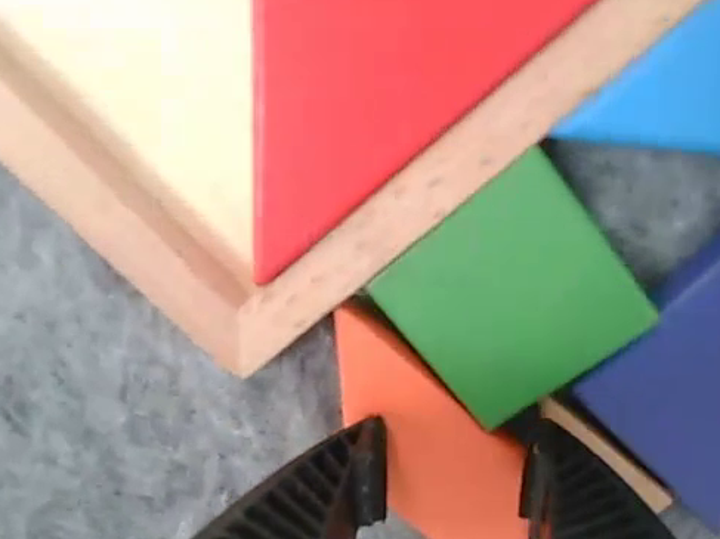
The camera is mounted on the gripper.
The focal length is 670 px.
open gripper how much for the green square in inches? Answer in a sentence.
I'd put it at 1.4 in.
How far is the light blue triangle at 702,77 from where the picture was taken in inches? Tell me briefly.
Estimated at 3.8 in.
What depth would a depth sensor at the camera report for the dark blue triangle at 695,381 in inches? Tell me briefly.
Maybe 4.7 in.
